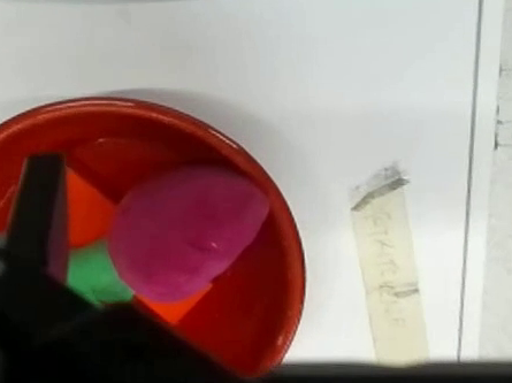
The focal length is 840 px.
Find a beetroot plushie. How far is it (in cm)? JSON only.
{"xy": [190, 231], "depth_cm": 32.7}
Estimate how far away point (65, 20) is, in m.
0.376
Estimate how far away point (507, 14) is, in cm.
121.5
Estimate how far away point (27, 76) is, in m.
0.384
